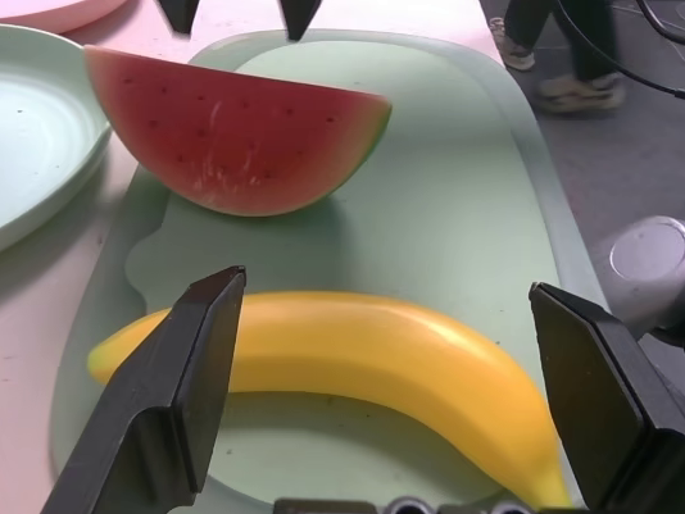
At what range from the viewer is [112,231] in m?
0.23

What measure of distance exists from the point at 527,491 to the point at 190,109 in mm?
168

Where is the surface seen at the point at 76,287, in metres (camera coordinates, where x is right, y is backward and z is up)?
(-0.111, -0.211, -0.013)

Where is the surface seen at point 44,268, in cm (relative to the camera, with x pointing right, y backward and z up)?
(-12.8, -21.7, -0.5)

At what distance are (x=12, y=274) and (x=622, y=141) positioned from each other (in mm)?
1597

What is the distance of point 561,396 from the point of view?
0.11 meters

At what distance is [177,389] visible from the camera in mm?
80

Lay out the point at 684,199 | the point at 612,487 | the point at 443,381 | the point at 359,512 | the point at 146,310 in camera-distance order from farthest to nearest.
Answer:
the point at 684,199, the point at 146,310, the point at 443,381, the point at 612,487, the point at 359,512

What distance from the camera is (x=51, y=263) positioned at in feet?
0.72

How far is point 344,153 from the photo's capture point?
190 millimetres

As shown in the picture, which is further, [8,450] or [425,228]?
[425,228]

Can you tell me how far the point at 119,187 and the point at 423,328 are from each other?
177 millimetres

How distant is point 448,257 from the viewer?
0.23 m

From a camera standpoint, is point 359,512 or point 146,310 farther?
point 146,310

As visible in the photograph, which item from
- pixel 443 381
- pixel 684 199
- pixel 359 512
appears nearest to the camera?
pixel 359 512

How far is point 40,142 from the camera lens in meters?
0.27

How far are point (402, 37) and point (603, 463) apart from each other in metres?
0.34

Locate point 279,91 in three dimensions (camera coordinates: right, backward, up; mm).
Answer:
(-22, -179, 58)

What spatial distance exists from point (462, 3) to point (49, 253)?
35.7 centimetres

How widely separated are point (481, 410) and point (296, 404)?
0.07m

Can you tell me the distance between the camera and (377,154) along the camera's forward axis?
10.80 inches

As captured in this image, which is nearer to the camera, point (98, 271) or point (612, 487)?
point (612, 487)

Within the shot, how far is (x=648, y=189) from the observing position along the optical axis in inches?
52.21
